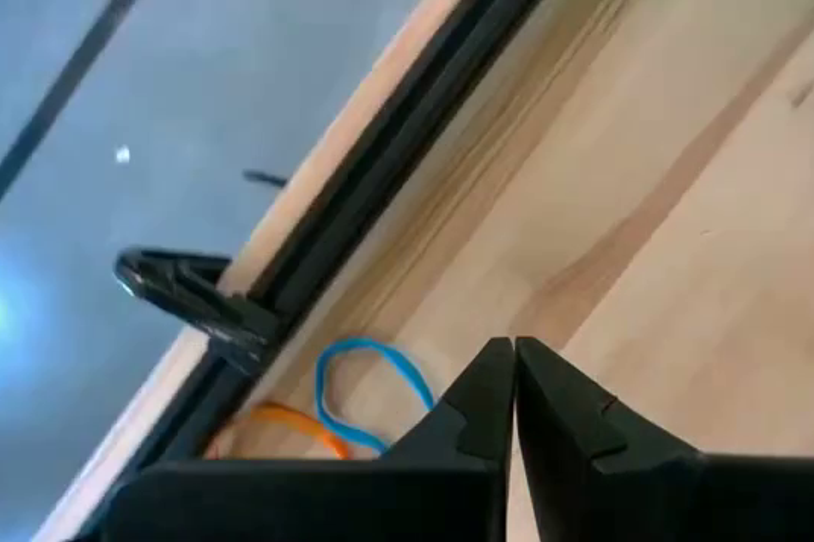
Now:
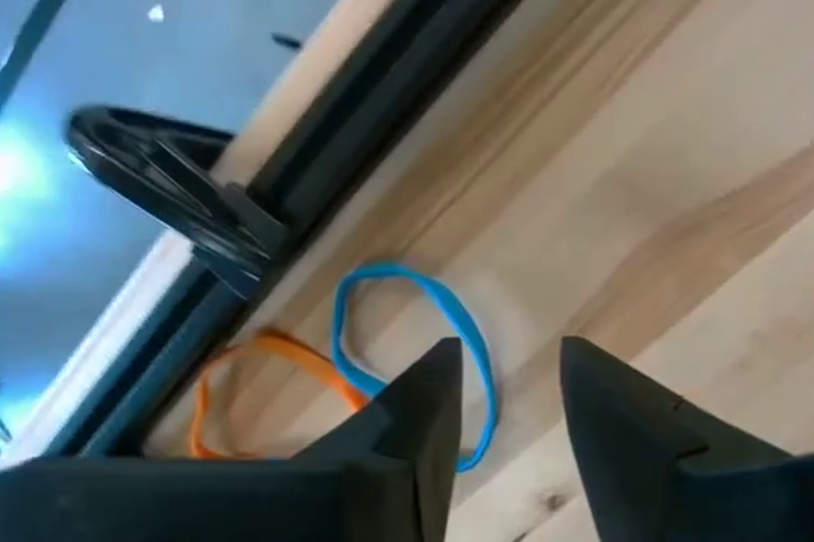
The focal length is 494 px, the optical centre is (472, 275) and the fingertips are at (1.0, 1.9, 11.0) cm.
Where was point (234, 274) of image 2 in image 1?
[241, 356]
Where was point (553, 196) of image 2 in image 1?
[466, 275]
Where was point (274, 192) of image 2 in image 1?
[267, 294]
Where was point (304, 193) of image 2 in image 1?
[289, 294]
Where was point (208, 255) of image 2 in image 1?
[221, 344]
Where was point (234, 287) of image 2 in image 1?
[241, 366]
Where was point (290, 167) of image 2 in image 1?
[278, 277]
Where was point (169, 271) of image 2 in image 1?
[190, 360]
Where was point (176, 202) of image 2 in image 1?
[197, 309]
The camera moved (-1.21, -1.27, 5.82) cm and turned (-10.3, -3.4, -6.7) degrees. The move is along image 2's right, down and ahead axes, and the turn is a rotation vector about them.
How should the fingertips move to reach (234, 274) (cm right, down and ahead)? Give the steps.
Match in image 1: (241, 356)
Lens distortion: small
Corrected for the turn = (241, 356) rotated by (10.3, 3.4, 6.7) degrees = (275, 241)
Disparity in x = 275 − 234 = 41 px
Pixels from centre = 275 − 472 = -197 px
Depth = (focal length × move right − pixels from centre × move ahead) / disparity = (494 × (-1.21) − (-197) × 5.82) / 41 = (-597.74 − (-1146.54)) / 41 = 548.8 / 41 = 13.4 cm
Right of the camera = (x − centre x) × depth / focal length = (234 − 472) × 13.4 / 494 = -6.5 cm
Down from the camera = (y − centre y) × depth / focal length = (274 − 275) × 13.4 / 494 = 0.0 cm
Offset = (right, down, depth) − fingertips = (-6.5, 0.0, 13.4) − (1.0, 1.9, 11.0) = (-7.5, -1.9, 2.4) cm
Between the fingers? no
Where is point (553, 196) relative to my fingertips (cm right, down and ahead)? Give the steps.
Match in image 1: (466, 275)
Lens distortion: small
Corrected for the turn = (466, 275) rotated by (10.3, 3.4, 6.7) degrees = (501, 186)
Disparity in x = 501 − 553 = -52 px
Pixels from centre = 501 − 472 = 29 px
Depth = (focal length × move right − pixels from centre × move ahead) / disparity = (494 × (-1.21) − 29 × 5.82) / (-52) = (-597.74 − 168.78) / (-52) = -766.52 / (-52) = 14.7 cm
Right of the camera = (x − centre x) × depth / focal length = (553 − 472) × 14.7 / 494 = 2.4 cm
Down from the camera = (y − centre y) × depth / focal length = (196 − 275) × 14.7 / 494 = -2.4 cm
Offset = (right, down, depth) − fingertips = (2.4, -2.4, 14.7) − (1.0, 1.9, 11.0) = (1.4, -4.3, 3.7) cm
Between the fingers? no
